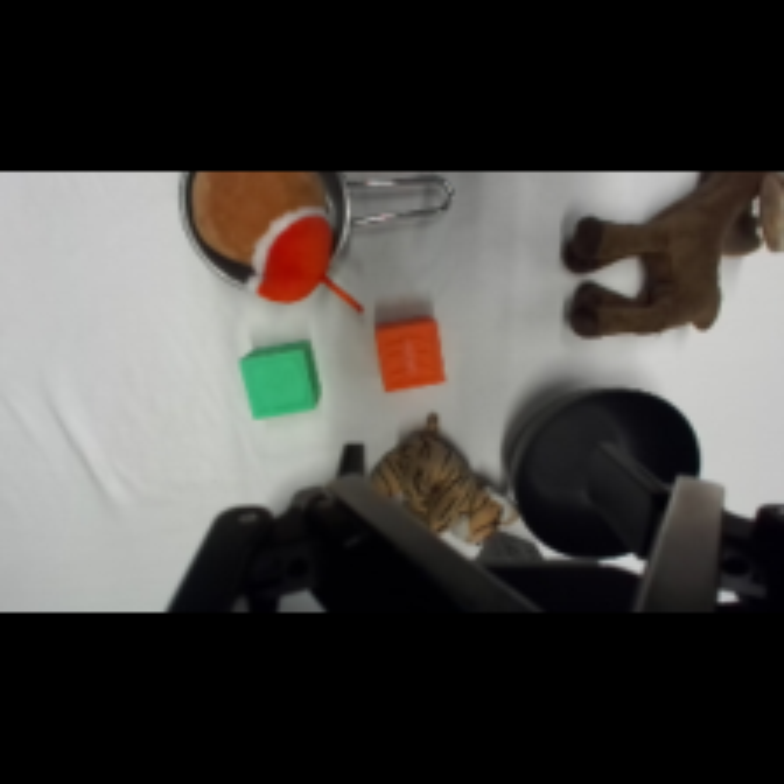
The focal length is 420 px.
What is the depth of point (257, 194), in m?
0.30
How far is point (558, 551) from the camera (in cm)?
41.0
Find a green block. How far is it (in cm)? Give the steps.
Location: (285, 379)
Edges: (275, 348), (288, 413)
Span in the image = √((288 - 275)² + (413 - 348)²) = 66 px
Actual span ≈ 5.8 cm
Distance = focal length × actual span / span in the image = 420 × 5.8 / 66 = 36.9 cm
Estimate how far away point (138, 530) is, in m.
0.45
